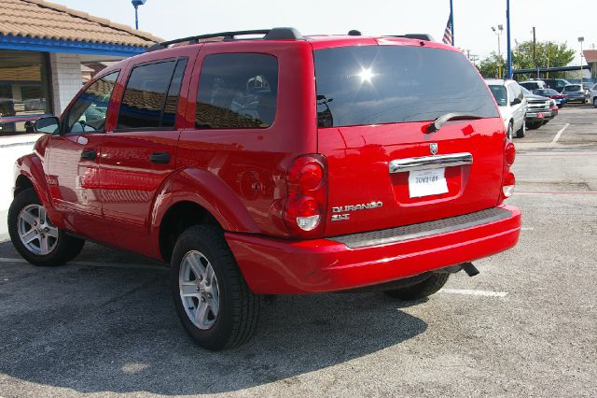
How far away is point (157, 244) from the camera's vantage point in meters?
4.65

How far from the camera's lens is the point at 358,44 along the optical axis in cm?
389

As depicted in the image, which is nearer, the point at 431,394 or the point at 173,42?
the point at 431,394

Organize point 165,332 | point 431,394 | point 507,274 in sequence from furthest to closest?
1. point 507,274
2. point 165,332
3. point 431,394

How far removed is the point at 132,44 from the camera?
1476 centimetres

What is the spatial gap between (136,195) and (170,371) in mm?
1348

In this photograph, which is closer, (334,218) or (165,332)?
(334,218)

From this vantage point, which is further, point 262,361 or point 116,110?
point 116,110

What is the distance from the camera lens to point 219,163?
3.97 meters

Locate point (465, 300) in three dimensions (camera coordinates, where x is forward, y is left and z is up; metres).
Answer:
(5.05, -1.24, -0.75)

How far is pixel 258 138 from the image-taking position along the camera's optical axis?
377 cm

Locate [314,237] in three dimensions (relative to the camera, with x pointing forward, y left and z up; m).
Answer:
(3.61, -0.09, -0.20)

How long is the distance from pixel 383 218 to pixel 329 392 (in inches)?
38.5

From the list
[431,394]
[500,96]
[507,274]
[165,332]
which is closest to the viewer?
[431,394]

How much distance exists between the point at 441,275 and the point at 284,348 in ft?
4.35

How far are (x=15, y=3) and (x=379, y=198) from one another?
1325 centimetres

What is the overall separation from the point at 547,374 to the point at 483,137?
4.74ft

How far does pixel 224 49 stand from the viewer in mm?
4262

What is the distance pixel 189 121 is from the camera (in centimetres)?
434

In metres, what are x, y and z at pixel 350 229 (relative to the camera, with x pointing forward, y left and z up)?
(3.69, -0.28, -0.16)

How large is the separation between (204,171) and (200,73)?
70 centimetres

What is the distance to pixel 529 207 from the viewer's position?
336 inches

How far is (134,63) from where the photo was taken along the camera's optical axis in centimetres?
510
